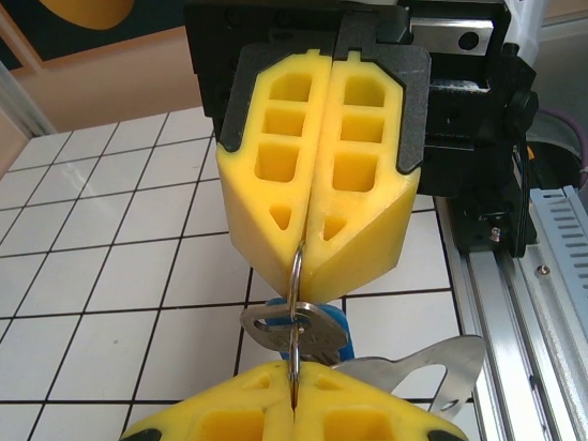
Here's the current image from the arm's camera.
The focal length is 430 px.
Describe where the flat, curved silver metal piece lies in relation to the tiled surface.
The flat, curved silver metal piece is on the white tiled surface.
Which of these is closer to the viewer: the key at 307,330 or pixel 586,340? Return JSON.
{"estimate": "key at 307,330"}
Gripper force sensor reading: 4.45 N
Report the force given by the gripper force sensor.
The gripper force sensor reads 4.45 N.
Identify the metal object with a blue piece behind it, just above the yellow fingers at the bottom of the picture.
It is a silver-coloured key.
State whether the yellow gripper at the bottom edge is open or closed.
It is closed.
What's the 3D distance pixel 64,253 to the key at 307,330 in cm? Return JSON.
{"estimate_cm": 54.7}
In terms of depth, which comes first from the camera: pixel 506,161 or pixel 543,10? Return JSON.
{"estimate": "pixel 543,10"}
